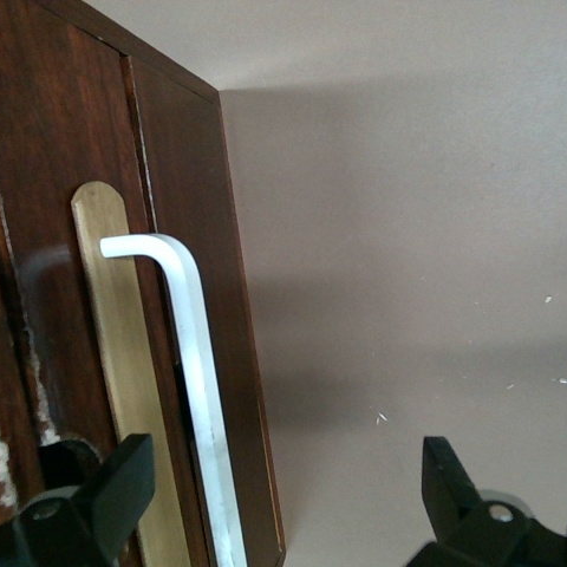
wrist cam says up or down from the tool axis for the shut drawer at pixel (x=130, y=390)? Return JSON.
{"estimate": "up"}
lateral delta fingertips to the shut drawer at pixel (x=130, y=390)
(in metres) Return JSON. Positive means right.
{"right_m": -0.062}
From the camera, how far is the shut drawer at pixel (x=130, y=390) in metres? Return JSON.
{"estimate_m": 0.176}
